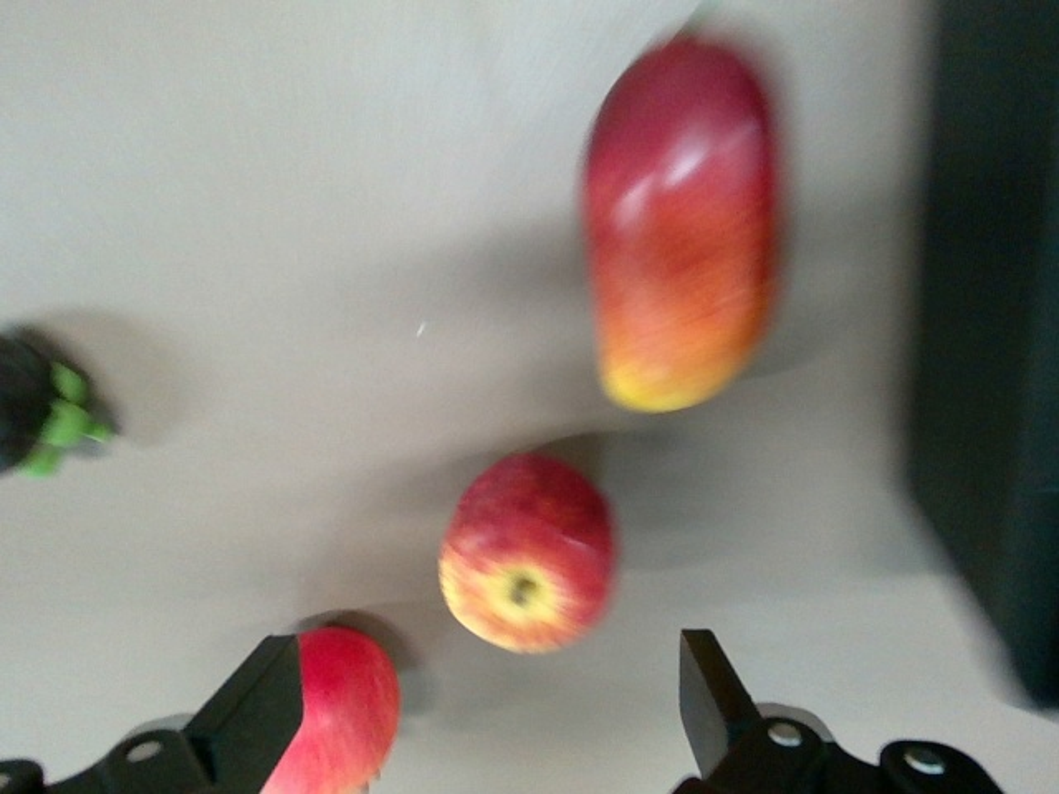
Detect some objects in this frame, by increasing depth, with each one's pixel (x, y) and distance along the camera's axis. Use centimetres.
1. red mango: [680, 214], 17.7 cm
2. black box: [983, 440], 19.5 cm
3. red apple: [527, 564], 22.3 cm
4. red apple: [346, 731], 27.7 cm

